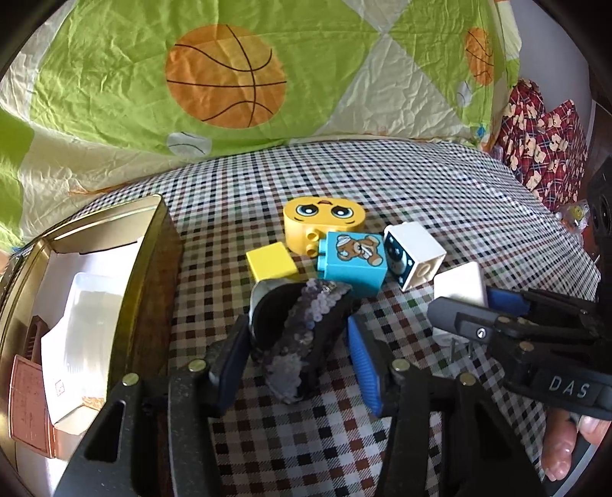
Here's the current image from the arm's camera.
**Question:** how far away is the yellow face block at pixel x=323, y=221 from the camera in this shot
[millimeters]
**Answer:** 163 millimeters

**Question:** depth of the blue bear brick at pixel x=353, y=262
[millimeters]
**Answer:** 136 millimeters

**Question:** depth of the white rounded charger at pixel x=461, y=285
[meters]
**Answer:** 0.118 meters

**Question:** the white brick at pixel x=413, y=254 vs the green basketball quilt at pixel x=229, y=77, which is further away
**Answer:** the green basketball quilt

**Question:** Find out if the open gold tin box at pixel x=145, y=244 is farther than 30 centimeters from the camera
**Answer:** no

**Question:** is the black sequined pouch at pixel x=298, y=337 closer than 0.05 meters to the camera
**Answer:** no

